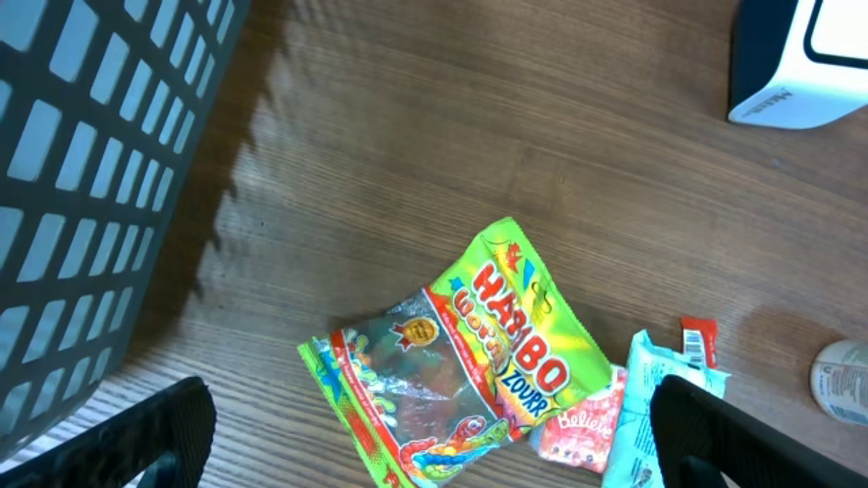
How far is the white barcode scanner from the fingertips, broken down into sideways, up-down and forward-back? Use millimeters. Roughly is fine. 251 to the right, 68 up, 262 forward
